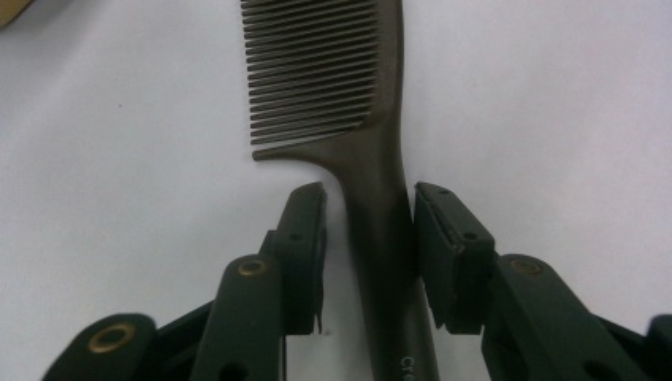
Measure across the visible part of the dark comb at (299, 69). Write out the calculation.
True span ~ 4.1 cm
Endpoints: (249, 72), (376, 65)
Span in the image = sqrt((376 - 249)**2 + (72 - 65)**2) = 127 px
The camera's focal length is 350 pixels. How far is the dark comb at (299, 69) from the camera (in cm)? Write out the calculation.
Depth = focal length * true span / span in the image = 350 * 4.1 / 127 = 11.3 cm
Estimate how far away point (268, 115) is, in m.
0.110
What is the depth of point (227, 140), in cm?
11.1
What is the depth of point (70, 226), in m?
0.105
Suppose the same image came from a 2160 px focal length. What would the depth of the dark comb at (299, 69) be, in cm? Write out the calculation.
Depth = focal length * true span / span in the image = 2160 * 4.1 / 127 = 69.7 cm
